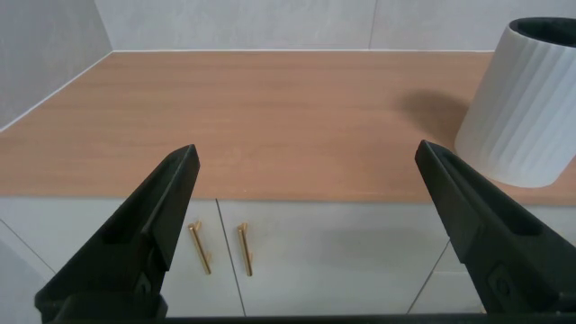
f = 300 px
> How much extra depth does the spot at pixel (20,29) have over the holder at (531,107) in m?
0.24m.
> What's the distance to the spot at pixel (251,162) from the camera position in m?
0.47m.
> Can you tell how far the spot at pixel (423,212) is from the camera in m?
0.44m.
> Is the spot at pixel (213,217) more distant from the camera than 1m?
No.
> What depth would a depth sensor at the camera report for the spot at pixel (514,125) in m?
0.38m.
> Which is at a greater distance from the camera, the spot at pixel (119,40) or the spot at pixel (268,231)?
The spot at pixel (119,40).
